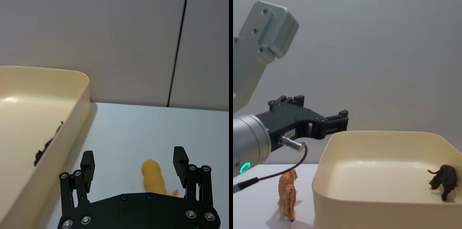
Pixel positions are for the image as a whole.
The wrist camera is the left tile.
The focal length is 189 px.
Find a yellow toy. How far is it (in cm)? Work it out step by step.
Location: (153, 178)
Edge pixels: (145, 190), (163, 177)
Size in the image = √((163 - 145)² + (190 - 177)²) = 22 px
Physical size ≈ 2.8 cm
Depth = focal length × physical size / size in the image = 189 × 2.8 / 22 = 24.1 cm
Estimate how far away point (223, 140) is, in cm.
36.3
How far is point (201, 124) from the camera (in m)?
0.395
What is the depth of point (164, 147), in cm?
34.9
